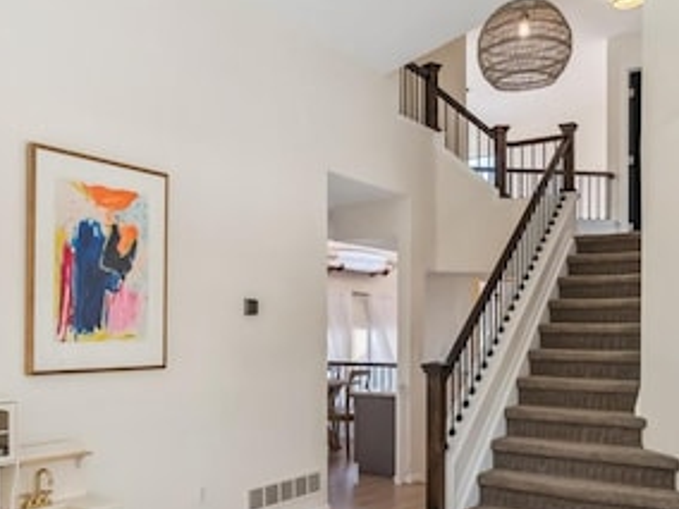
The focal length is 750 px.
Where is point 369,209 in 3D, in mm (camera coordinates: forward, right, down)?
(6879, 262, -389)

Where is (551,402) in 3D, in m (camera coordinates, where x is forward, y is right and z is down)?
(5.65, 1.59, 1.13)

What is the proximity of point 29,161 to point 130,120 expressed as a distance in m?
0.72

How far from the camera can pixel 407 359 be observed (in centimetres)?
671

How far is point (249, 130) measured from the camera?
16.5 ft

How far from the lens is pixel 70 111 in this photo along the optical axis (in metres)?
3.92

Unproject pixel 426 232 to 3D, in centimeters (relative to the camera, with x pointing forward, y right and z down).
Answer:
(697, 79, -18)

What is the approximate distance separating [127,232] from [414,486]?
3731mm

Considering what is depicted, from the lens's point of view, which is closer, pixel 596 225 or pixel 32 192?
pixel 32 192

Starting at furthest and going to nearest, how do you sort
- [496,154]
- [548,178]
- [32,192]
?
[496,154], [548,178], [32,192]

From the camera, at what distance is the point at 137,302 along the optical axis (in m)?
4.18

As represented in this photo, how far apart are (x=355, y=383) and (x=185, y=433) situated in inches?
232

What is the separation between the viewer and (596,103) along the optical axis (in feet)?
37.8

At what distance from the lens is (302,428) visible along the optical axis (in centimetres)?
541

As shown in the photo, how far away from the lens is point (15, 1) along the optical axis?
3687 mm

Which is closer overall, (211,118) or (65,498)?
(65,498)

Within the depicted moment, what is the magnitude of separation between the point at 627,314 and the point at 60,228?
14.8ft

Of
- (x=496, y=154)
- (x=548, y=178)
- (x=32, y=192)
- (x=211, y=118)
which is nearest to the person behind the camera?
(x=32, y=192)

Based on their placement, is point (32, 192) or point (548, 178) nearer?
point (32, 192)

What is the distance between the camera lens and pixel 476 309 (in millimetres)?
5513

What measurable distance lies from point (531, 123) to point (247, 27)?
8.17 m

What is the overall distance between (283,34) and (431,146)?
2.18 meters

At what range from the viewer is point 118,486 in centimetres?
399
